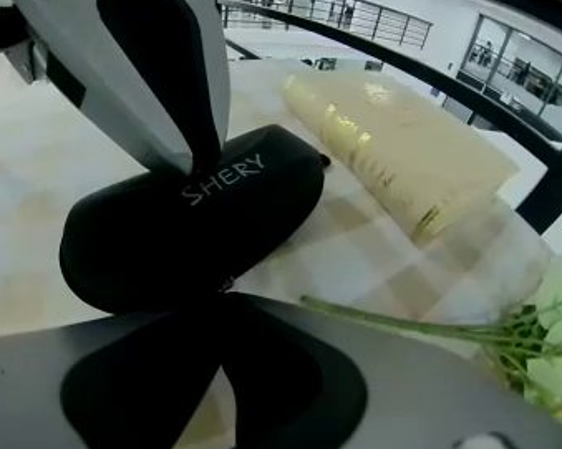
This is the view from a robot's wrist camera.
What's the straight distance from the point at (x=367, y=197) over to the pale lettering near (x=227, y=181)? The Euclidean distance from the point at (x=367, y=197) to the pale lettering near (x=227, y=181) measures 5.5 inches.
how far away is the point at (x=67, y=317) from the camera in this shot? The distance between the camera and the point at (x=67, y=317) comes out to 3.9 inches.
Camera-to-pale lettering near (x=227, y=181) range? The pale lettering near (x=227, y=181) sits 4.2 inches from the camera.
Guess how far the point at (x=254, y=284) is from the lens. From the viewpoint of this photo, the point at (x=254, y=284) is 5.5 inches away.
